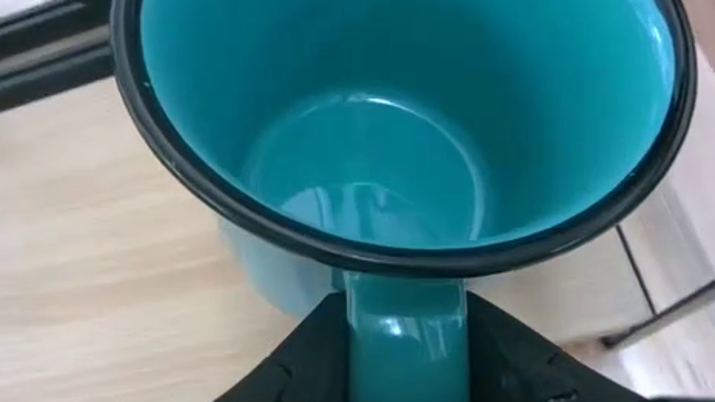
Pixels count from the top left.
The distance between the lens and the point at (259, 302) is 21.7 centimeters.
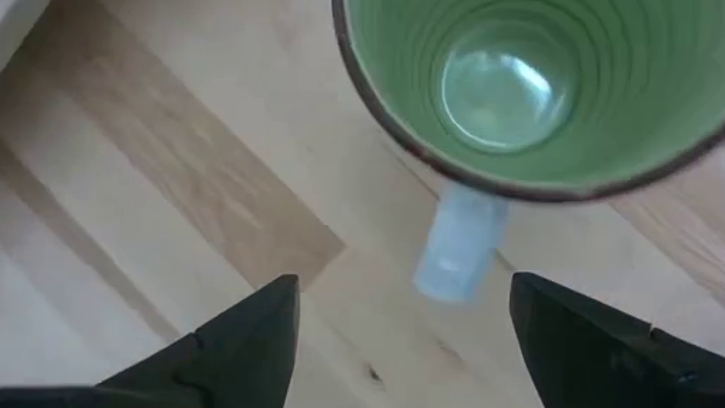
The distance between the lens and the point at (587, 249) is 18.2 centimeters.
